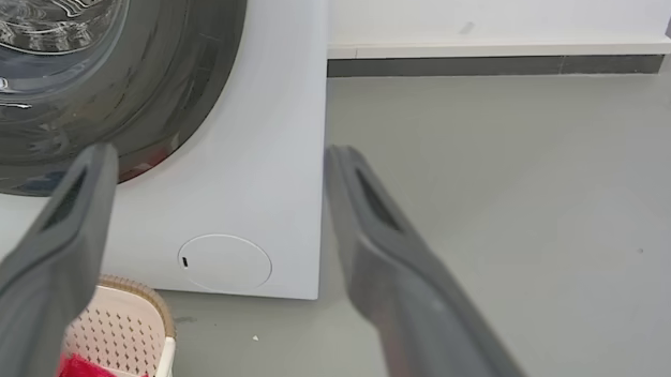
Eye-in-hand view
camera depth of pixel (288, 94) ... 19 in.
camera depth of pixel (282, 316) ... 28 in.
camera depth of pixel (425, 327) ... 3 in.
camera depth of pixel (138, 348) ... 23 in.
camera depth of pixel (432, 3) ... 42 in.
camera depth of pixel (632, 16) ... 44 in.
